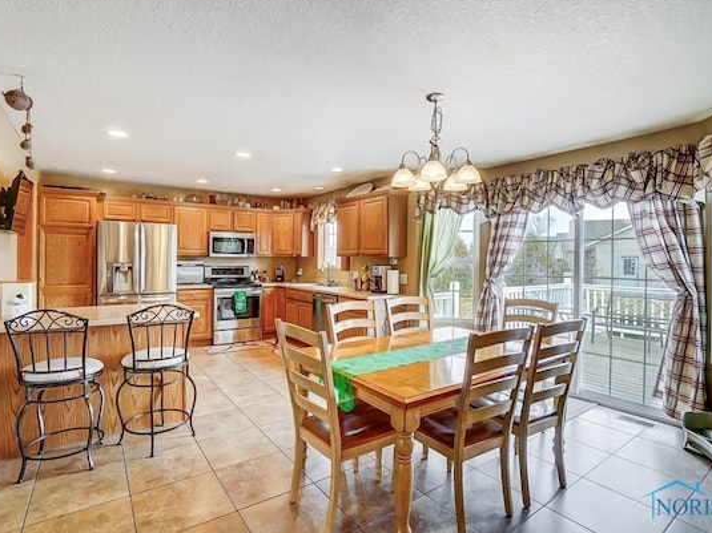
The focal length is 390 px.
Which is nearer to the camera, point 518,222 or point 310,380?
point 310,380

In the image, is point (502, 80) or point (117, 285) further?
point (117, 285)

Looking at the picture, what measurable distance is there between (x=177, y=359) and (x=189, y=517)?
3.63 ft

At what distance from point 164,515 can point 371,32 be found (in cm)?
267

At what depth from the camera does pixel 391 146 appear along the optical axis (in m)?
3.78

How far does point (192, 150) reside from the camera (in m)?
4.06

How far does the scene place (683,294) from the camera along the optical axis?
3.04m

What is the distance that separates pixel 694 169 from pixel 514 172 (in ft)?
5.17

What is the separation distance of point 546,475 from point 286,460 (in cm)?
168

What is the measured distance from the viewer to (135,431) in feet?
10.2

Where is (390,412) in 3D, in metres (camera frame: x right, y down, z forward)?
(0.16, 0.67, 1.81)

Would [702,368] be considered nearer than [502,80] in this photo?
No

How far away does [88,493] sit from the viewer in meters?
2.31

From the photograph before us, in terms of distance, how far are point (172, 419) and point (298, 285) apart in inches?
130

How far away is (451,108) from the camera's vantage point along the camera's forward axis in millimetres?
2758

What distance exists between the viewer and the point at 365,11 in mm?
1699

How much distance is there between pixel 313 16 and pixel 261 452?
2.68 meters

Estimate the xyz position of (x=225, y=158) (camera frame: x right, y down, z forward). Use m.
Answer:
(-1.44, -1.19, 4.38)

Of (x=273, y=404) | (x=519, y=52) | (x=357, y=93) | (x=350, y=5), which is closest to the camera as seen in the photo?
(x=350, y=5)

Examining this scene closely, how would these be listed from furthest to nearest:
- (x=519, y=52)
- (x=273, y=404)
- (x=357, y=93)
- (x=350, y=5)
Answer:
(x=273, y=404) > (x=357, y=93) > (x=519, y=52) > (x=350, y=5)

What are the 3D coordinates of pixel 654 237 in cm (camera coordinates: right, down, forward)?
(243, -24, 314)

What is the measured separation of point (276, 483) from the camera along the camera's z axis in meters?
2.41

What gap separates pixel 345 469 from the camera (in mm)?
2568
